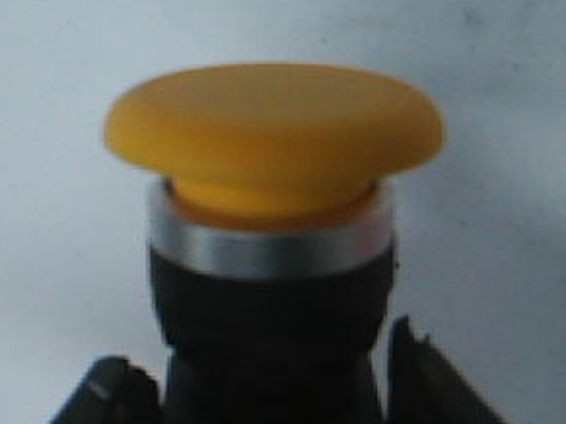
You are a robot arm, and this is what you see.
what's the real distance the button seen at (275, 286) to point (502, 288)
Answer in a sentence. As the crow flies, the button seen at (275, 286) to point (502, 288) is 113 mm.
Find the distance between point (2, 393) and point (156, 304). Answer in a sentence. The 3D distance between point (2, 393) and point (156, 304) comes to 128 mm.
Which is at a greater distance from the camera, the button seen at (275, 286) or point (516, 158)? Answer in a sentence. Between the button seen at (275, 286) and point (516, 158), the one lying at greater depth is point (516, 158).
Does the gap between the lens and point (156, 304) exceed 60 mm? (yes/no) Yes
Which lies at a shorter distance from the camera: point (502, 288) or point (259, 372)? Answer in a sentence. Looking at point (502, 288) and point (259, 372), what sits nearer the lens is point (259, 372).
